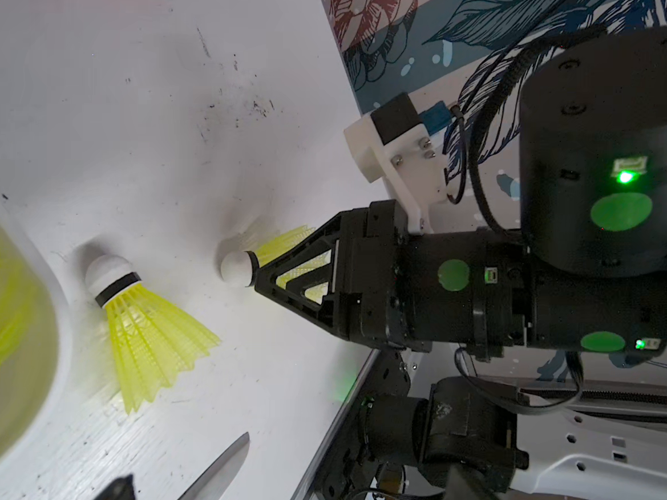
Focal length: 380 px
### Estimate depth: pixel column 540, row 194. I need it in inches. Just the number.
5.6

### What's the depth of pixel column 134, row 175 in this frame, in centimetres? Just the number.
24.2

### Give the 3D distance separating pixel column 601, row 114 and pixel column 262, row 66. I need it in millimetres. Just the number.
306

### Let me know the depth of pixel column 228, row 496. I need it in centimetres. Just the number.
26.4

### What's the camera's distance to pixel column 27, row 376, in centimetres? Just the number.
13.5

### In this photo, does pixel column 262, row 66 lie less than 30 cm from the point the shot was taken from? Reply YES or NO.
NO

